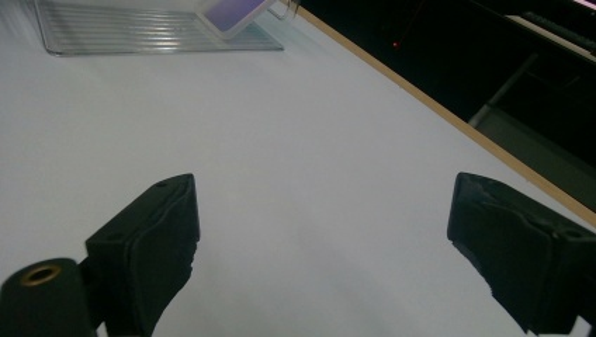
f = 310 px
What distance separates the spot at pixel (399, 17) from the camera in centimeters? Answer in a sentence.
Its depth is about 177.5 centimeters.

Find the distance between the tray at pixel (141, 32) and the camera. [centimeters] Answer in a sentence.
The depth is 30.6 centimeters.

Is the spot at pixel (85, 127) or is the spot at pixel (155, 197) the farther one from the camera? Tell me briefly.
The spot at pixel (85, 127), by depth.

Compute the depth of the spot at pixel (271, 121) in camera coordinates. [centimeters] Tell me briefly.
Roughly 27.5 centimeters.

